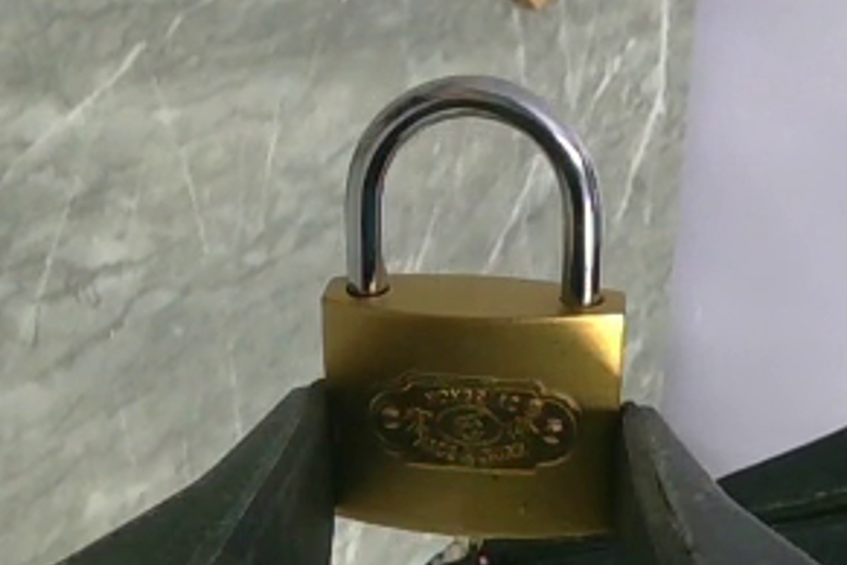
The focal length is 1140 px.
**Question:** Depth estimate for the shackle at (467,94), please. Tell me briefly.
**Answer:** Around 12.9 centimeters.

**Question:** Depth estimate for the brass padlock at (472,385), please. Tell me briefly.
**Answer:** Around 13.7 centimeters.

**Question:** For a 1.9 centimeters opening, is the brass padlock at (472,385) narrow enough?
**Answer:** no

